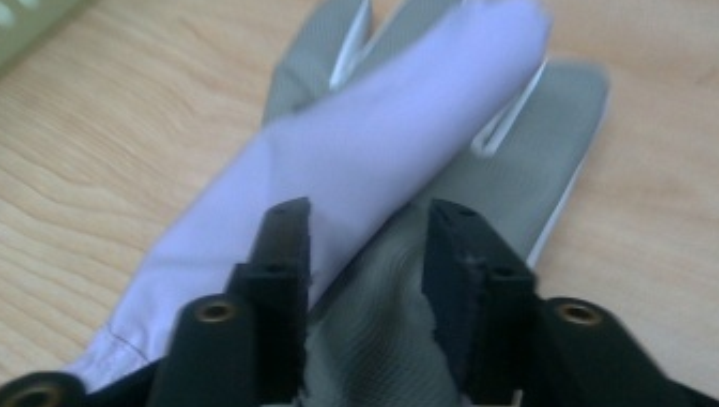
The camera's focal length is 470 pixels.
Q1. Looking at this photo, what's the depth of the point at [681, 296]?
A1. Roughly 148 millimetres

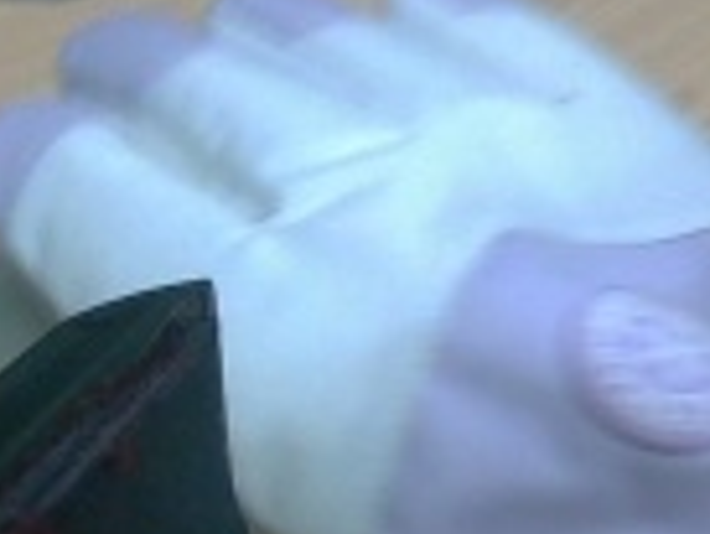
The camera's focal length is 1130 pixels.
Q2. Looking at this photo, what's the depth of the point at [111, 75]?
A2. Roughly 223 millimetres

